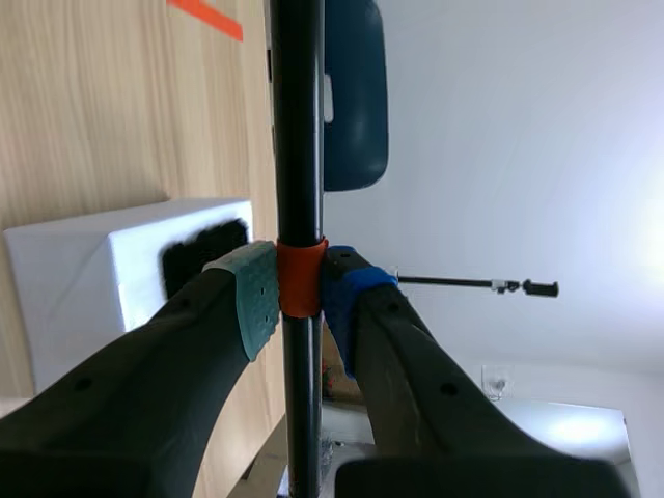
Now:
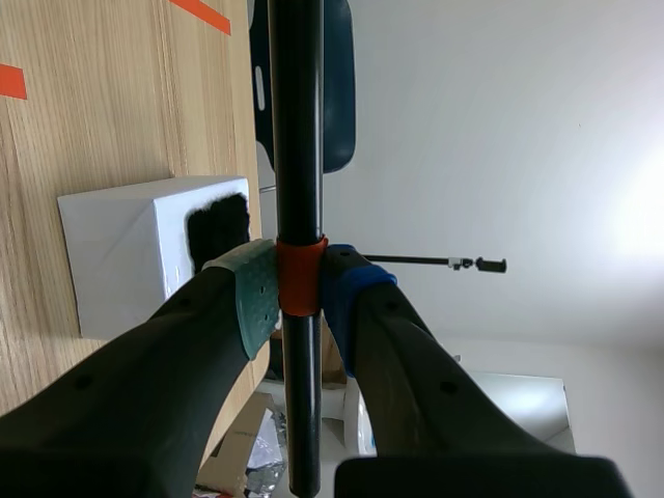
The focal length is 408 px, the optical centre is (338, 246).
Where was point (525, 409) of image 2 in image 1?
[578, 439]
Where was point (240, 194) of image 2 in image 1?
[238, 220]
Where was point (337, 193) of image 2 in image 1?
[369, 211]
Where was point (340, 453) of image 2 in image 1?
hidden
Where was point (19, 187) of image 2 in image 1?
out of view
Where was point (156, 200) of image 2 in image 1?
[113, 234]
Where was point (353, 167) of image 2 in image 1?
[386, 185]
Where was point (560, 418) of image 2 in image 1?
[620, 451]
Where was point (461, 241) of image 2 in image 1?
[504, 259]
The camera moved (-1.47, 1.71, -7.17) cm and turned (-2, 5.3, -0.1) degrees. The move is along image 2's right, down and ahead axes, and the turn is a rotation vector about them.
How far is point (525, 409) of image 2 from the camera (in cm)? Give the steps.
In image 1: (578, 439)
Lens distortion: small
With the camera's turn undone = (578, 439) rotated by (2, -5.3, 0.1) degrees = (526, 414)
Shift in y = 414 − 409 = 5 px, too small to triangulate
Depth ≈ 210.3 cm
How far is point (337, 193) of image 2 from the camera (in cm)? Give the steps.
In image 1: (369, 211)
Lens distortion: small
With the camera's turn undone = (369, 211) rotated by (2, -5.3, 0.1) degrees = (331, 197)
Shift in x = 331 − 337 = -6 px, too small to triangulate
Depth ≈ 164.5 cm
